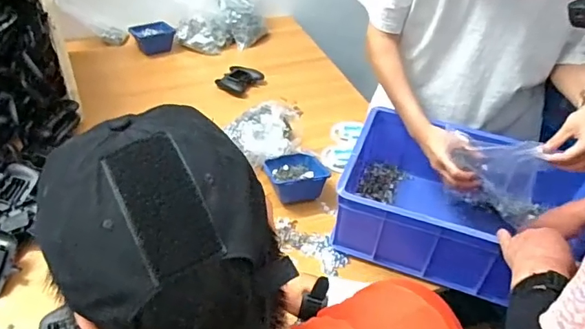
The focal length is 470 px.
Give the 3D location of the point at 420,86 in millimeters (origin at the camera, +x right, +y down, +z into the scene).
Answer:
(266, -163, 1002)

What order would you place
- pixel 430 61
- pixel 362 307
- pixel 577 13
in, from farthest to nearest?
pixel 430 61
pixel 577 13
pixel 362 307

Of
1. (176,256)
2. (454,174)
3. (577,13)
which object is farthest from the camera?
(454,174)

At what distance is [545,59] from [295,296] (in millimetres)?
640

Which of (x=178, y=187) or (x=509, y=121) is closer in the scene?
(x=178, y=187)

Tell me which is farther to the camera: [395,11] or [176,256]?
[395,11]

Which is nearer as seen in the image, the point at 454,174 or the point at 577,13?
the point at 577,13

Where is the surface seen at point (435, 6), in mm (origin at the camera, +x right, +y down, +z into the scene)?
(264, -295, 893)

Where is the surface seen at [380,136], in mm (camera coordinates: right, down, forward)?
(184, -60, 1007)

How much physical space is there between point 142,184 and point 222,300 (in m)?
0.092

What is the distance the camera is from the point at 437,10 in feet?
2.938

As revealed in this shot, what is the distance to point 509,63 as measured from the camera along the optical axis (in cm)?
88.9

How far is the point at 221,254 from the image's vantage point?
0.298 metres

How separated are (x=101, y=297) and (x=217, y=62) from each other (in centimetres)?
113.3

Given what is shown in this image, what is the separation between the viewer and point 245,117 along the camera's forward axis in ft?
3.512

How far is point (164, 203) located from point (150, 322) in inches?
2.94

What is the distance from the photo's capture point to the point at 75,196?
29.3 cm

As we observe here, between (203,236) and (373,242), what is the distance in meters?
0.573

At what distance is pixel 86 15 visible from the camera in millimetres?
1349

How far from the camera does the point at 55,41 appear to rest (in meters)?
1.000

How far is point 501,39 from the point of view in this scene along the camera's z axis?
87.8 centimetres

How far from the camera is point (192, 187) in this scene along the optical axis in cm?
30.1

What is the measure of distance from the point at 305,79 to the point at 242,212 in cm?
106.9
